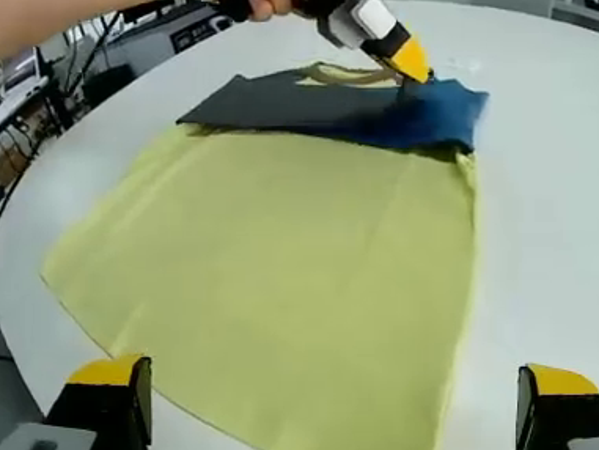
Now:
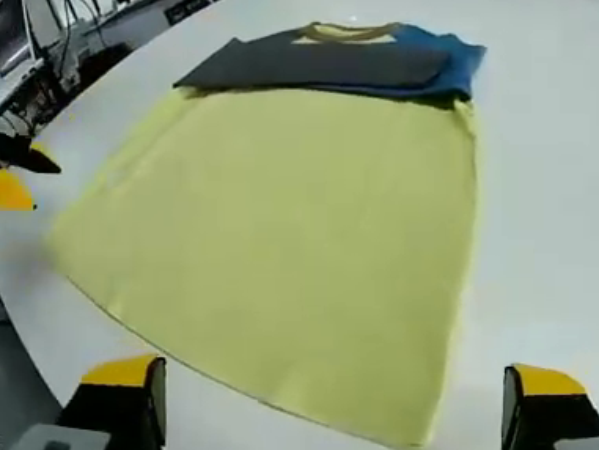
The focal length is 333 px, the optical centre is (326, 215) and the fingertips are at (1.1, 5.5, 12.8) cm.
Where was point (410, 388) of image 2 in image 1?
[404, 440]
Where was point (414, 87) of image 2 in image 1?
[416, 138]
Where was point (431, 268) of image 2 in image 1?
[429, 324]
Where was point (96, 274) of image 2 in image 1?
[96, 310]
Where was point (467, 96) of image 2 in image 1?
[469, 149]
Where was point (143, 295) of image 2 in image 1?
[142, 334]
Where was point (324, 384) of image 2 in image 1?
[319, 435]
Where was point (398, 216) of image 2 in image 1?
[397, 272]
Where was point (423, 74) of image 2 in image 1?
[426, 124]
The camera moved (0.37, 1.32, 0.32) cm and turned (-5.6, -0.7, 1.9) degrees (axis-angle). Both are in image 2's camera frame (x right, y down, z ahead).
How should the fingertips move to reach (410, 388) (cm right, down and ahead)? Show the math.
In image 1: (404, 440)
Lens distortion: too large to triangulate
Depth ≈ 13.1 cm
Right of the camera ≈ 3.8 cm
Down from the camera ≈ 7.7 cm
Offset = (right, down, depth) − fingertips = (3.8, 7.7, 13.1) − (1.1, 5.5, 12.8) = (2.7, 2.2, 0.3) cm
Between the fingers? no
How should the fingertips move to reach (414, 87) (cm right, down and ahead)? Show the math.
In image 1: (416, 138)
Lens distortion: too large to triangulate
Depth ≈ 27.2 cm
Right of the camera ≈ 7.8 cm
Down from the camera ≈ -11.3 cm
Offset = (right, down, depth) − fingertips = (7.8, -11.3, 27.2) − (1.1, 5.5, 12.8) = (6.7, -16.8, 14.4) cm
Between the fingers? no
